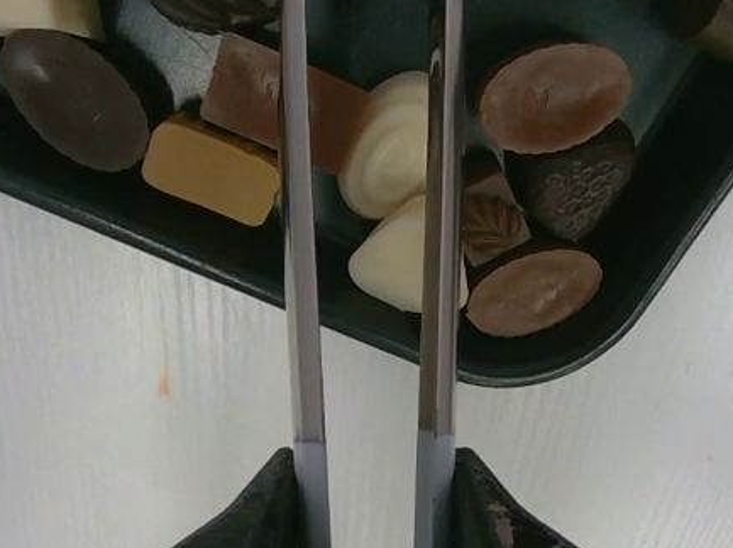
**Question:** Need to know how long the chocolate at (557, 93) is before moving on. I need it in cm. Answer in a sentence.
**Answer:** My estimate is 3.5 cm.

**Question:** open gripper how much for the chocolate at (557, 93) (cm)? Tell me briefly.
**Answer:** About 2.5 cm across.

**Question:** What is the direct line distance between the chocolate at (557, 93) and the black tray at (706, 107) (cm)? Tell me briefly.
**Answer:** Roughly 4.1 cm.

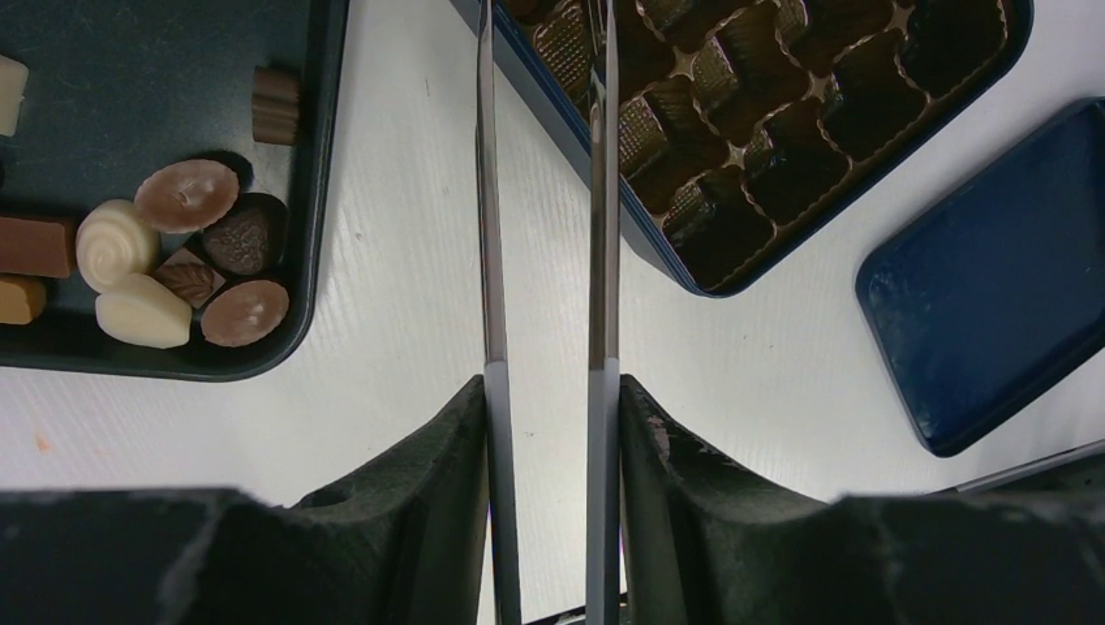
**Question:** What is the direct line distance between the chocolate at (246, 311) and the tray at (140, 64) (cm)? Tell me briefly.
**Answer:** Roughly 9.8 cm.

